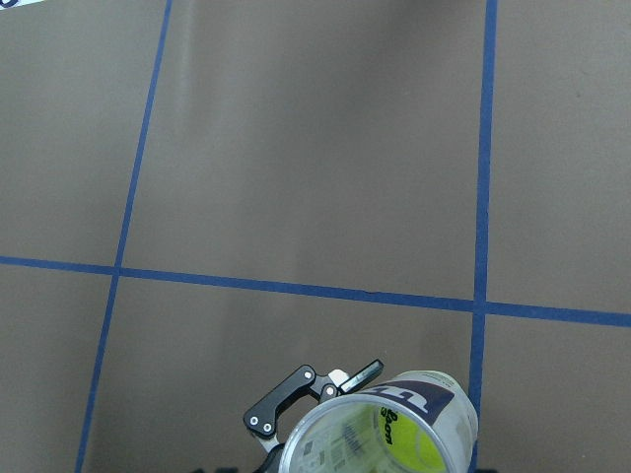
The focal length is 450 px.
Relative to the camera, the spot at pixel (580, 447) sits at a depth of 33.7 centimeters.
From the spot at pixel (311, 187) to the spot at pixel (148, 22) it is 34.7 centimeters.
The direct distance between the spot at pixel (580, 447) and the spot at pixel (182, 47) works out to 58.3 centimeters.
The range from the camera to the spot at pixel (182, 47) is 56.8 centimeters.
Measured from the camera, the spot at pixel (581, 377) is 34.6 centimeters away.
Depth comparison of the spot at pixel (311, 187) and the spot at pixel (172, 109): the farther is the spot at pixel (172, 109).
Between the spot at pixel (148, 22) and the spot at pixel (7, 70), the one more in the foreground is the spot at pixel (148, 22).
